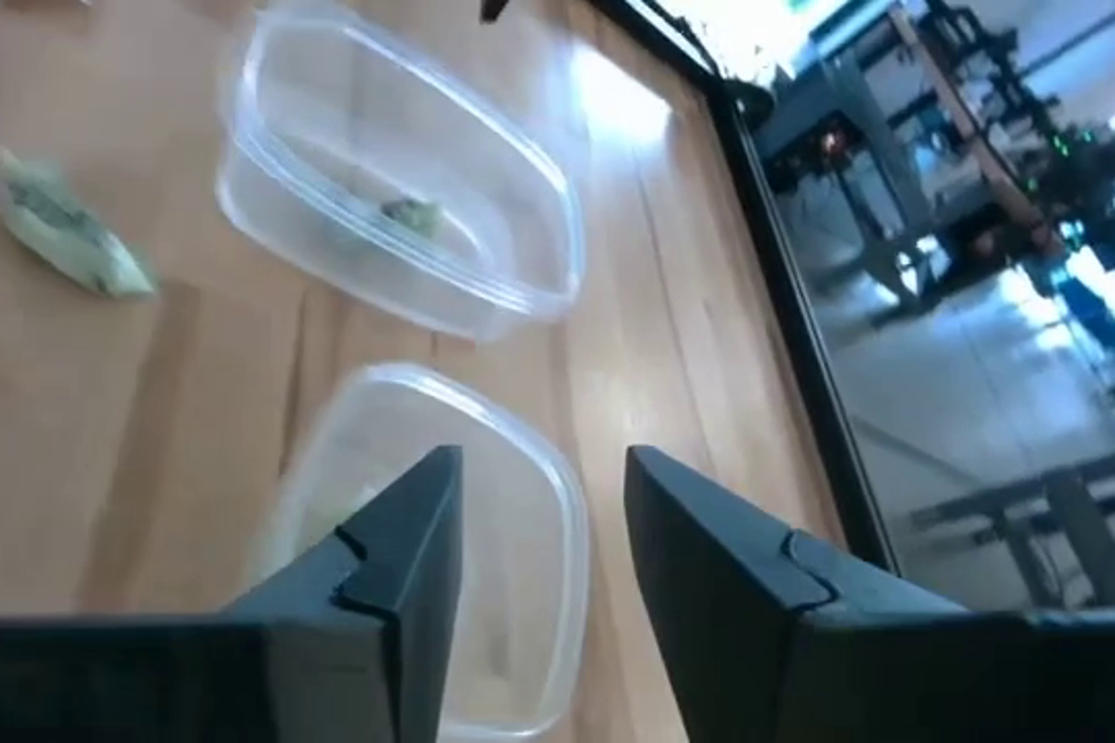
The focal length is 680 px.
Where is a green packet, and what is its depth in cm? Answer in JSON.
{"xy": [52, 223], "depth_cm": 18.6}
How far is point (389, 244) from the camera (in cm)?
21.9
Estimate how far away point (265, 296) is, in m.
0.228
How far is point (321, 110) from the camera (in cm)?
28.2
